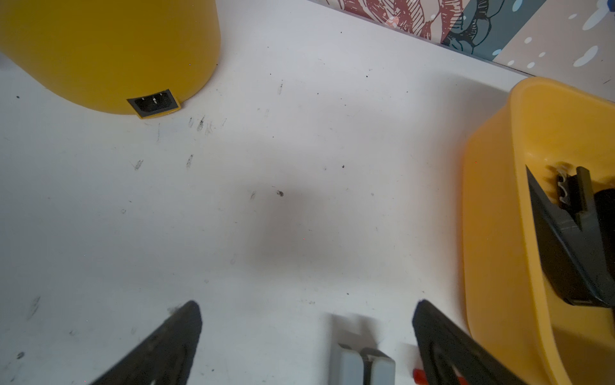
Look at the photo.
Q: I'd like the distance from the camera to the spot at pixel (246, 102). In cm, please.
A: Around 22.0 centimeters.
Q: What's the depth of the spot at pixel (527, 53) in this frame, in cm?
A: About 32.6 centimeters.
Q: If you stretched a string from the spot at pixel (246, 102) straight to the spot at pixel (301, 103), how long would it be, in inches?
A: The distance is about 2.2 inches.
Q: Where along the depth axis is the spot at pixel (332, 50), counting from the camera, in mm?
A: The depth is 264 millimeters.
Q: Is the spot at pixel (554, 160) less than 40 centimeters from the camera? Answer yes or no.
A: Yes.
